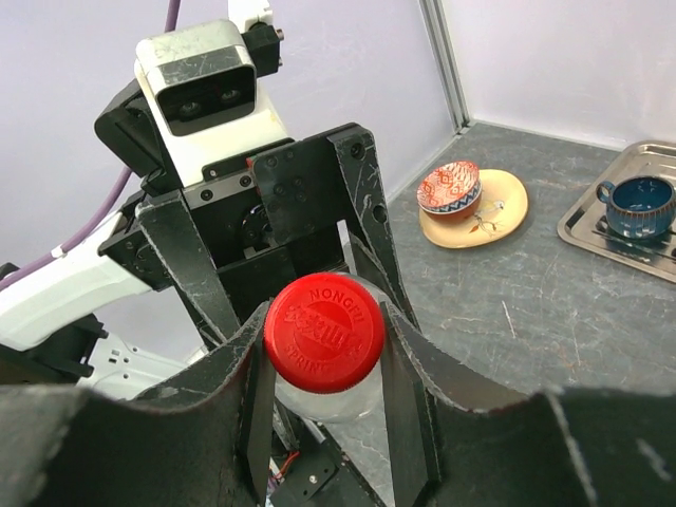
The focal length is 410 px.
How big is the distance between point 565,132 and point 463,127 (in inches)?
10.08

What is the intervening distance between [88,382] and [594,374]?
60.3 cm

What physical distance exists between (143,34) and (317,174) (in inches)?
21.52

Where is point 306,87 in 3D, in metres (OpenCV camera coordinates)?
(-0.054, -0.313, 0.771)

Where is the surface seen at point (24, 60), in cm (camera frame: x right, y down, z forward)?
(-40.4, -25.2, 53.1)

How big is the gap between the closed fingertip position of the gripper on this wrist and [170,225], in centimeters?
8.4

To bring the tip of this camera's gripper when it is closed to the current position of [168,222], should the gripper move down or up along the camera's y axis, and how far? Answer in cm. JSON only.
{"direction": "up", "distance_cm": 3.5}

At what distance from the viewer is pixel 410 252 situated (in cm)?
79.3

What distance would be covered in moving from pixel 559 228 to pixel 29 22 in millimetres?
814

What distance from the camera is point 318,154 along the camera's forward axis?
205mm

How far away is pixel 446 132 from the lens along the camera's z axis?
1.026 m

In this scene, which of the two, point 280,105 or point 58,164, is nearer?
point 58,164

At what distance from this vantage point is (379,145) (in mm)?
922

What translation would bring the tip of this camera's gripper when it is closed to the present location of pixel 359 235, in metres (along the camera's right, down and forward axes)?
(0.014, -0.031, 0.061)

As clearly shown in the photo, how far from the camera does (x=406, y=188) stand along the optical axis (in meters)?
0.919

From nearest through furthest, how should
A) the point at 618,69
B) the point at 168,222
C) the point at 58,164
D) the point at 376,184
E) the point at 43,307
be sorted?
the point at 168,222 → the point at 376,184 → the point at 43,307 → the point at 58,164 → the point at 618,69

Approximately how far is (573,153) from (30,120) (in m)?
0.896

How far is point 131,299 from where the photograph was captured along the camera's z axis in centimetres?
74.1

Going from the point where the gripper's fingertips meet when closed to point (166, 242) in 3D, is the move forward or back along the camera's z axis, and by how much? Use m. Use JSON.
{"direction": "forward", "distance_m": 0.032}

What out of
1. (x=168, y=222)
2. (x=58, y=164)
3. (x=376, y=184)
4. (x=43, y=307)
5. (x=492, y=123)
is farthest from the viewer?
(x=492, y=123)

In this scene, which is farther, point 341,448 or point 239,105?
point 341,448

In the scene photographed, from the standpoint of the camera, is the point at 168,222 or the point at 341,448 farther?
the point at 341,448

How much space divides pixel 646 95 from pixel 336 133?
2.337 feet

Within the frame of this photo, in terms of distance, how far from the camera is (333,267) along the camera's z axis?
247 millimetres

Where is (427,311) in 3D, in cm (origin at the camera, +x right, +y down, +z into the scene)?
(15.3, 9.5, 69.2)

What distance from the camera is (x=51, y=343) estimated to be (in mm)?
417

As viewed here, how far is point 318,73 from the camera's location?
772 mm
